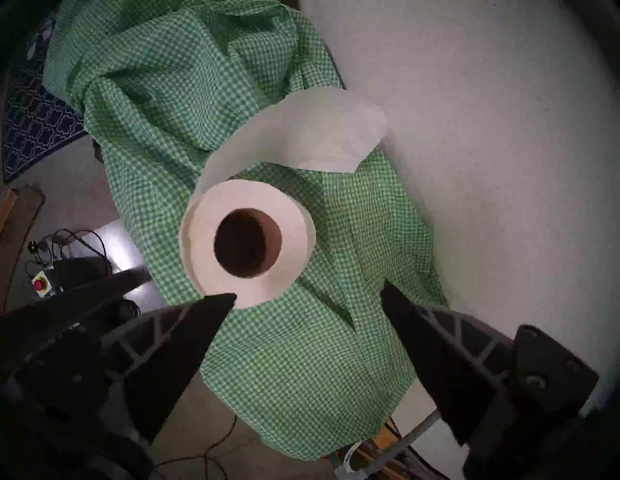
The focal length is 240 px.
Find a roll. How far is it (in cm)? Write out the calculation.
Location: (248, 194)
Endpoints: (184, 218), (304, 268)
Size in the image = sqrt((304 - 184)^2 + (268 - 218)^2) = 130 px
Actual size: about 8.8 cm
Depth = focal length * actual size / size in the image = 240 * 8.8 / 130 = 16.2 cm
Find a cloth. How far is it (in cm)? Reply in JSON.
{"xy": [302, 368], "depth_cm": 28.7}
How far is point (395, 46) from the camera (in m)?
0.261
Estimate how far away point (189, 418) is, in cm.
110.9
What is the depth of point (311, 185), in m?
0.280
